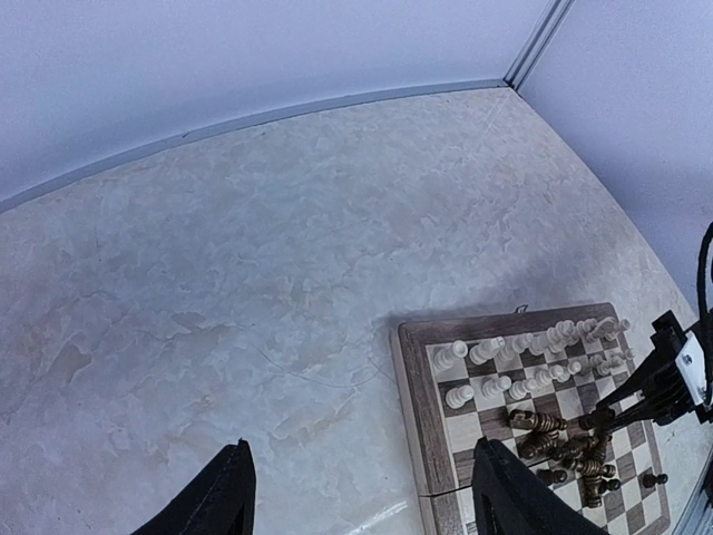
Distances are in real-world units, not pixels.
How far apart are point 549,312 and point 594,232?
0.223m

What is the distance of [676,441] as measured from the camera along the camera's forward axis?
0.361 meters

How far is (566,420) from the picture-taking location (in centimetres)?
30.3

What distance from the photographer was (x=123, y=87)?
0.329 metres

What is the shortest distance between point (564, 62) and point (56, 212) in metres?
0.836

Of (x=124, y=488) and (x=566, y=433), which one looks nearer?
(x=124, y=488)

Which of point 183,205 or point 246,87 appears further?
point 246,87

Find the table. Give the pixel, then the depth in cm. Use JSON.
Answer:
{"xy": [224, 280], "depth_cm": 33.0}

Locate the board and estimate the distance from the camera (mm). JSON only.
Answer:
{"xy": [411, 414], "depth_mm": 292}

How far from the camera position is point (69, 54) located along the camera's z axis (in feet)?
0.852

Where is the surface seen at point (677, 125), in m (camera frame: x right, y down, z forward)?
(0.536, -0.240, 0.475)

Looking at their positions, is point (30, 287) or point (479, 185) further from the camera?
point (479, 185)

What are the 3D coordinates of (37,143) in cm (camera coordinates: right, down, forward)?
(-34.1, -13.3, 30.6)

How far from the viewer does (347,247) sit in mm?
380

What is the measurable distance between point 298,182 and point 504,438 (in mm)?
318

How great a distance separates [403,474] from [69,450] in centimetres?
26.7

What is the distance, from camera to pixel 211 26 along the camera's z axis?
0.333 m

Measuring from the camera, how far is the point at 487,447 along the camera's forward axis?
0.086 meters

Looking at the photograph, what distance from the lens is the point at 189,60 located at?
0.353 meters
